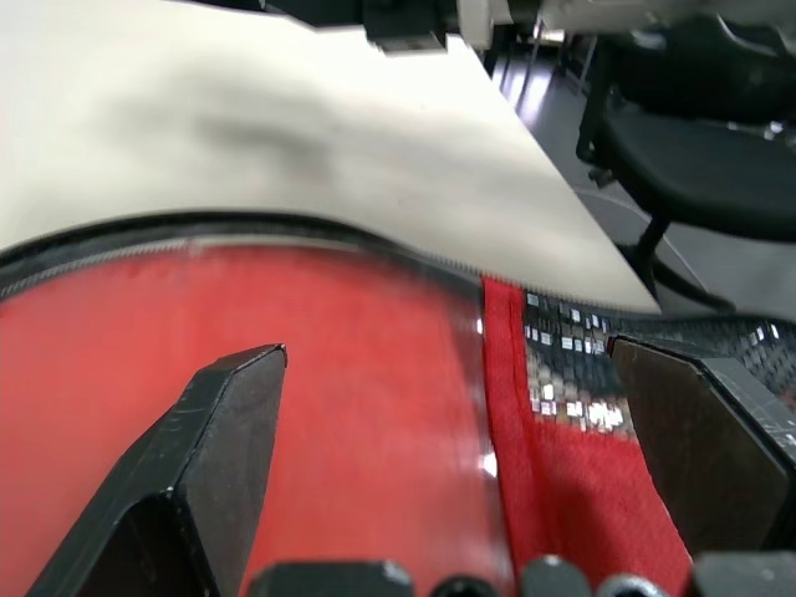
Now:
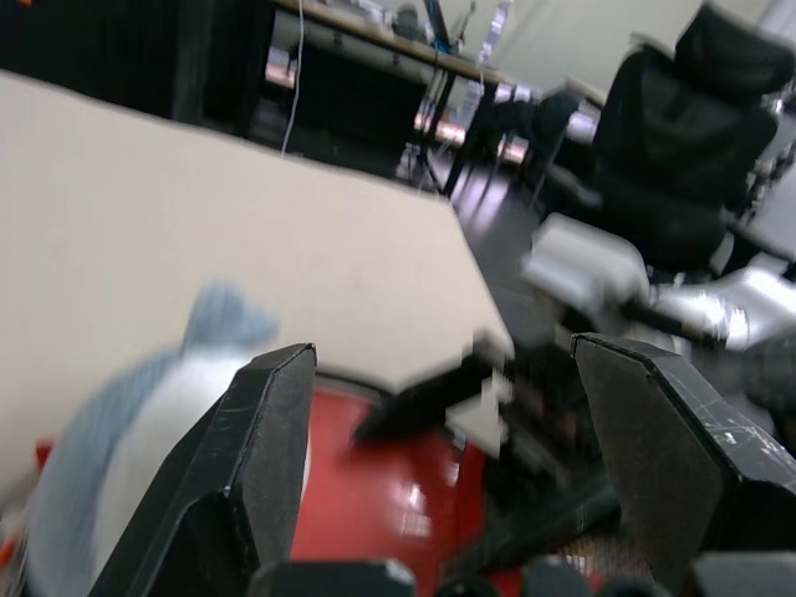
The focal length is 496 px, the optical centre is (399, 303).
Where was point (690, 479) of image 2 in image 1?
on the gripper
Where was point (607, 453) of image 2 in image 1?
on the gripper
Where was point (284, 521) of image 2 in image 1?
on the gripper
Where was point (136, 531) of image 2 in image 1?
on the gripper
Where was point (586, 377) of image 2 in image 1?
on the gripper
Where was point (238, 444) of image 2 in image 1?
on the gripper
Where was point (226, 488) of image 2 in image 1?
on the gripper
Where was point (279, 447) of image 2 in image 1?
on the gripper
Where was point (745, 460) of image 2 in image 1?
on the gripper
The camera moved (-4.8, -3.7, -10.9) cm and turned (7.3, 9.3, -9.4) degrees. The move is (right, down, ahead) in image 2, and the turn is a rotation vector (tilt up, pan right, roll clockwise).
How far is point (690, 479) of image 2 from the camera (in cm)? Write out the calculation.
Match in image 1: it moves with the camera, so can't triangulate
Depth ≈ 6.7 cm
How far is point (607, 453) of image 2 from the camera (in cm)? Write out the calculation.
Match in image 1: it moves with the camera, so can't triangulate
Depth ≈ 9.1 cm
